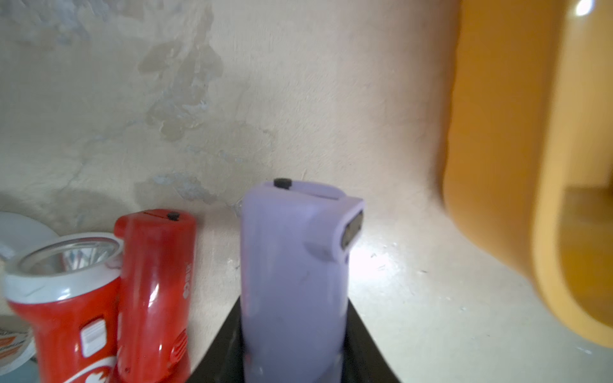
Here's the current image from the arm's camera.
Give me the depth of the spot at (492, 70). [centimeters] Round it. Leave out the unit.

10

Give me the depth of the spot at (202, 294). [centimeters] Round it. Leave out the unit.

15

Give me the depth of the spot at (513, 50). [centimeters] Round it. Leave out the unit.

8

